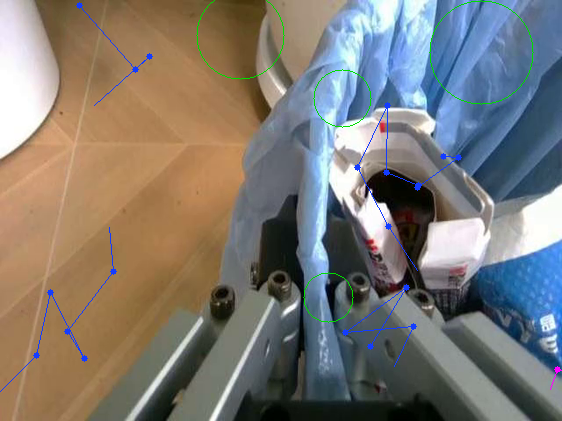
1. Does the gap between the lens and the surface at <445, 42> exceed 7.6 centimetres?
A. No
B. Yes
B
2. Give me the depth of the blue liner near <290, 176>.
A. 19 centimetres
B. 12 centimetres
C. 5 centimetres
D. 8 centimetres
B
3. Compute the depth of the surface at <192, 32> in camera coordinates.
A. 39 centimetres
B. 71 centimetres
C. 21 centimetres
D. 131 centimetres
B
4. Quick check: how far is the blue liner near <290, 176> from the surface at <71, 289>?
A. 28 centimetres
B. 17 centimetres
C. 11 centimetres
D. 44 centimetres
D
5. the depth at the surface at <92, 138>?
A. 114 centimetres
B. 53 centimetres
B
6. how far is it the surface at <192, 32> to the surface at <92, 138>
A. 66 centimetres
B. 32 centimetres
B
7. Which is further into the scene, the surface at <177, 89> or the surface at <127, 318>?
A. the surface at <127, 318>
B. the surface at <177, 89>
B
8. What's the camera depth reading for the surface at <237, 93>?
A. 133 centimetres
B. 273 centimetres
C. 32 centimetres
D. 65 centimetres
D
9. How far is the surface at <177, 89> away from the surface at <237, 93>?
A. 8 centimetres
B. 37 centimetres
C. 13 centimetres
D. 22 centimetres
C
